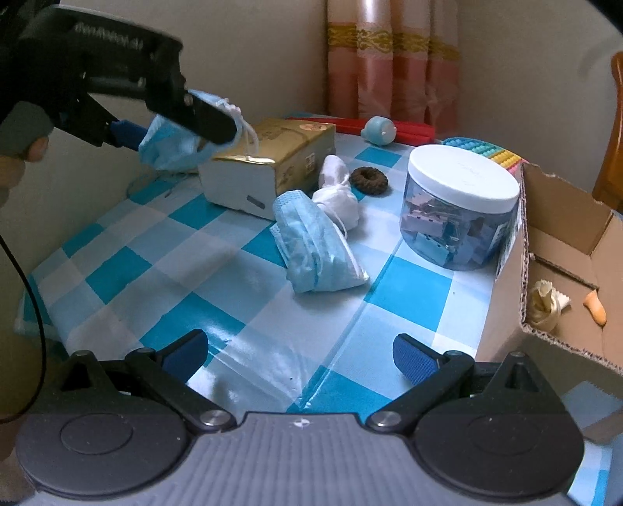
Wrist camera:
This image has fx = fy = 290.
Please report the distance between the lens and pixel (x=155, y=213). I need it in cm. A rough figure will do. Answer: 29 centimetres
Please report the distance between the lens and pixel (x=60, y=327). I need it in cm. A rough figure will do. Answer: 17 centimetres
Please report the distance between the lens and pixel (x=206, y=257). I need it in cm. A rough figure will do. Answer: 23 centimetres
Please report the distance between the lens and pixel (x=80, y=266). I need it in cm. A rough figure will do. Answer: 23 centimetres
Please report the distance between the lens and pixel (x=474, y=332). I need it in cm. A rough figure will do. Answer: 17 centimetres
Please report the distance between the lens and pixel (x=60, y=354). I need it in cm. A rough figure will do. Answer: 15 centimetres
